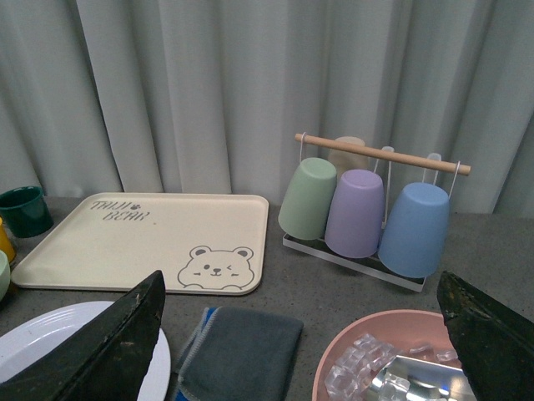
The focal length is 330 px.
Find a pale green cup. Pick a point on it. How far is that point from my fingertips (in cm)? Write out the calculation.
Where the fingertips would meet: at (293, 279), depth ≈ 10.0 cm
Pale green cup: at (303, 216), depth ≈ 48.5 cm
Ahead = object depth − fingertip depth = 48.5 − 10.0 = 38.5 cm
Right of the fingertips ≈ 4.4 cm
Down from the fingertips ≈ -0.5 cm
Straight-line distance = √(ahead² + right² + down²) = √(38.5² + 4.4² + (-0.5)²) = 38.8 cm
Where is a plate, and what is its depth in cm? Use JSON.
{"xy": [36, 337], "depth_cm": 39.0}
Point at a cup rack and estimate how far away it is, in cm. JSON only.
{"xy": [370, 266], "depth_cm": 50.0}
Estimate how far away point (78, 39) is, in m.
0.557
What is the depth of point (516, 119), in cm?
55.9
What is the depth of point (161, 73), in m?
0.583
